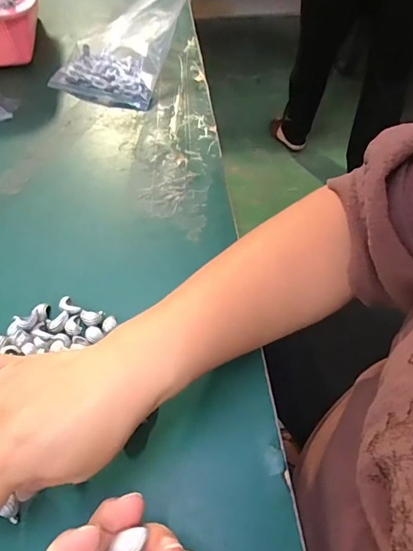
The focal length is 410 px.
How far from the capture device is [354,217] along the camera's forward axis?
0.27 m

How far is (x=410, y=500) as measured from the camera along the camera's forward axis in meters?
0.19

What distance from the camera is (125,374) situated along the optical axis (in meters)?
0.23

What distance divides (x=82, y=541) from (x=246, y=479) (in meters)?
0.12

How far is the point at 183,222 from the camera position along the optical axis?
400 mm

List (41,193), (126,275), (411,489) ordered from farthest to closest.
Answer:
(41,193) > (126,275) > (411,489)

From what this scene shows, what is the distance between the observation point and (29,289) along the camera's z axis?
0.36 meters

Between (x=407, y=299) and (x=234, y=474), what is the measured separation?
0.17 meters

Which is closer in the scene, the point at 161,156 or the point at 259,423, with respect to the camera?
the point at 259,423

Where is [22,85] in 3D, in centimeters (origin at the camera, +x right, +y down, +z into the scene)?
(-24.0, -24.8, 53.7)

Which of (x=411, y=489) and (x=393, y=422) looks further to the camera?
(x=393, y=422)

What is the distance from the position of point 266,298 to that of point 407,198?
106 millimetres

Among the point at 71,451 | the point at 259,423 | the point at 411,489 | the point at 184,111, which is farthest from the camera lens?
the point at 184,111

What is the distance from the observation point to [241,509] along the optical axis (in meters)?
0.26

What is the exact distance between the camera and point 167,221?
402mm

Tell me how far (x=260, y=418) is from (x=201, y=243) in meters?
0.17

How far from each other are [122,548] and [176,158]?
36.3 centimetres

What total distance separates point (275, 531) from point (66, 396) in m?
0.15

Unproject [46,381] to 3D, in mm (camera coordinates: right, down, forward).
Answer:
(-88, 58, 226)

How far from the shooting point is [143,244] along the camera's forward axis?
15.16 inches

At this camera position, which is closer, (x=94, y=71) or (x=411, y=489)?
(x=411, y=489)

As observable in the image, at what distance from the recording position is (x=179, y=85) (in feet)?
1.72

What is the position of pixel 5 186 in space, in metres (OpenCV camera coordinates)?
(-0.211, -0.094, 0.433)
